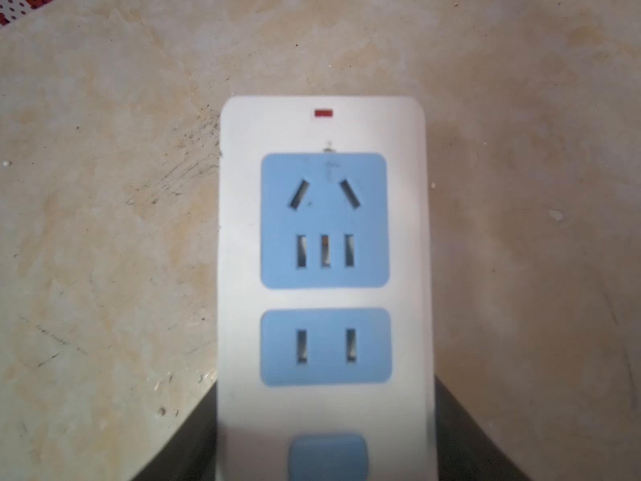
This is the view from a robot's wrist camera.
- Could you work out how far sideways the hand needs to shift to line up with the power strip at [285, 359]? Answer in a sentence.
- With respect to the gripper tips, the lateral displacement of the power strip at [285, 359] is 0.010 metres left.
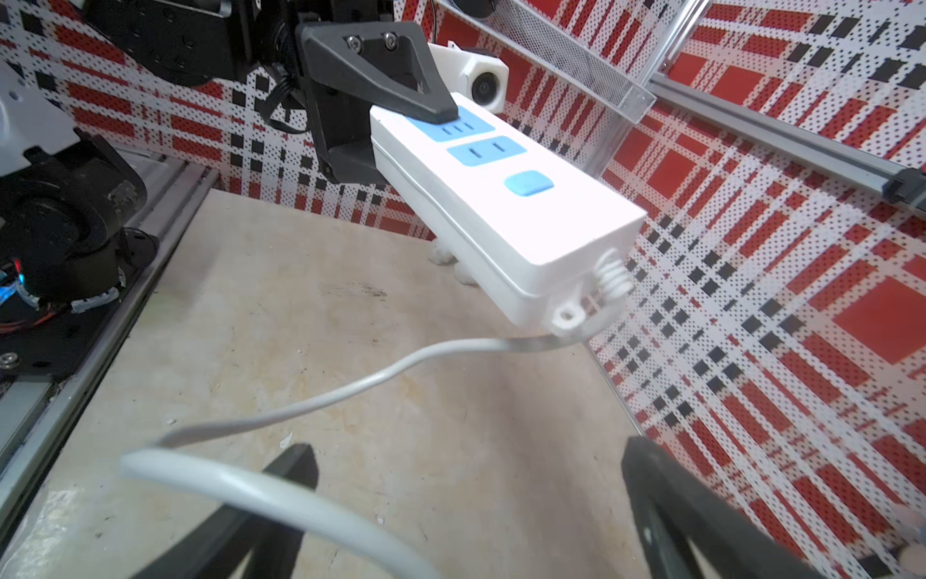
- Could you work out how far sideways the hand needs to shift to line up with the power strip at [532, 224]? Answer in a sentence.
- With respect to the gripper tips, the lateral displacement of the power strip at [532, 224] is 0.021 metres right.
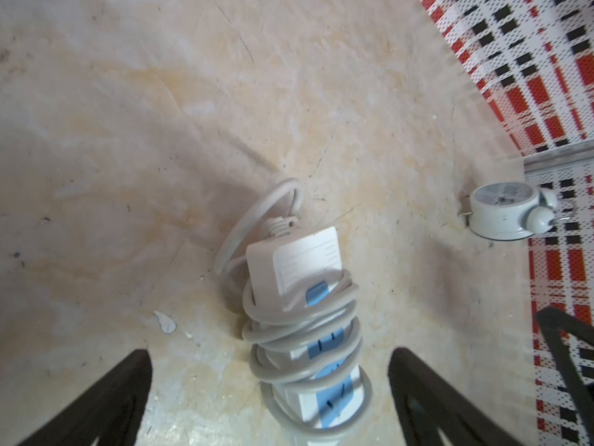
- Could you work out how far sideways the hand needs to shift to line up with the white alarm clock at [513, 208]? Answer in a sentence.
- With respect to the gripper tips, the lateral displacement of the white alarm clock at [513, 208] is 0.331 metres right.
